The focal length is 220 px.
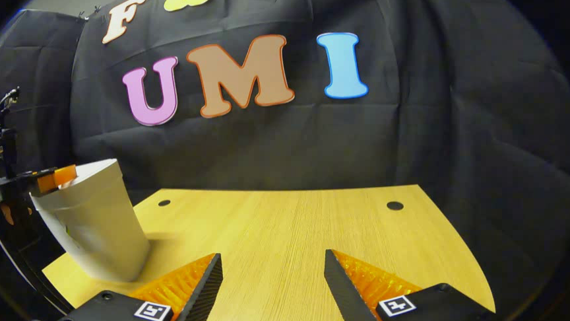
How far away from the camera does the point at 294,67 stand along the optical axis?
67.1 centimetres

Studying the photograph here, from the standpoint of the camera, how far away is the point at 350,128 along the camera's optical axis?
2.321 feet

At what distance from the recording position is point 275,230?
49.6cm

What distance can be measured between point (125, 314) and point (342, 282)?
4.60 inches

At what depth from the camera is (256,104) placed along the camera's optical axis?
2.354 feet

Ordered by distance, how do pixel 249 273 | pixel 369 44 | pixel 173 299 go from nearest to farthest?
1. pixel 173 299
2. pixel 249 273
3. pixel 369 44

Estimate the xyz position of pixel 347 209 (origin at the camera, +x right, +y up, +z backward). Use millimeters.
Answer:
(178, -149, -581)

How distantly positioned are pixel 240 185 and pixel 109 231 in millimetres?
547

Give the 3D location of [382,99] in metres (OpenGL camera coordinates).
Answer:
(0.337, 0.242, -0.668)

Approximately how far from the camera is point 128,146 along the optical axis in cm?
80.1

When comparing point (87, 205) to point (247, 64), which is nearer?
point (87, 205)

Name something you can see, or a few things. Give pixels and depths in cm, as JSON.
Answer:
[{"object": "bare wooden table", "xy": [282, 234], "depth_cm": 48.2}]

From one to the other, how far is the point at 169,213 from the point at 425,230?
73.9cm

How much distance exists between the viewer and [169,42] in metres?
0.671

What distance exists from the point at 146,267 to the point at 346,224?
488mm

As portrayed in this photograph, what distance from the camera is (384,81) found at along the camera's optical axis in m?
0.652

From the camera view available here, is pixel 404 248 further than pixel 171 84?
No

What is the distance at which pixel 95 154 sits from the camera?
74.2cm
